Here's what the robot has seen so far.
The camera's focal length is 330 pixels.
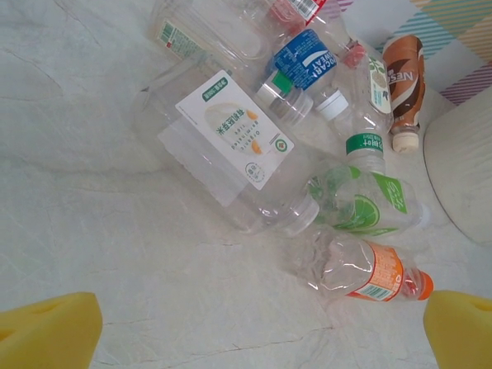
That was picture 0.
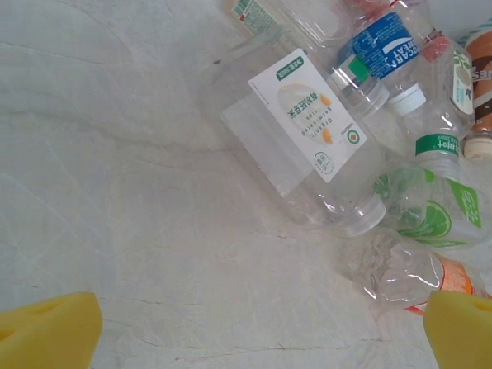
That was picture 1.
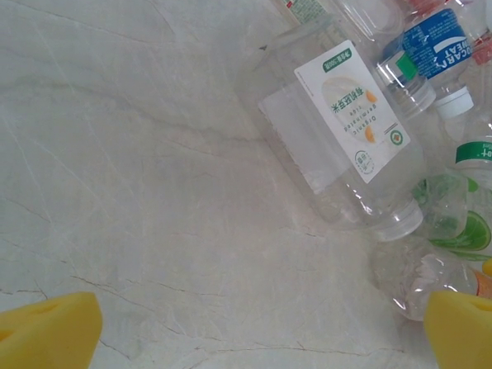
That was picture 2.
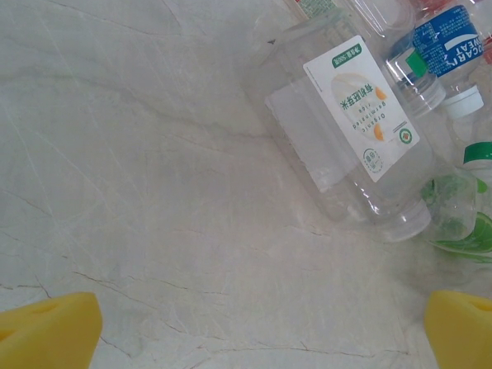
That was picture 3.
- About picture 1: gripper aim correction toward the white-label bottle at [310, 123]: right by 35mm, up by 12mm
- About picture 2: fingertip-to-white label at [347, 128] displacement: right by 57mm, up by 13mm, forward by 141mm
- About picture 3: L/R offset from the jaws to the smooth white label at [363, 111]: right by 68mm
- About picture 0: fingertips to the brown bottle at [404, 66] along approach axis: 397mm
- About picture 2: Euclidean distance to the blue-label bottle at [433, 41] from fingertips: 277mm
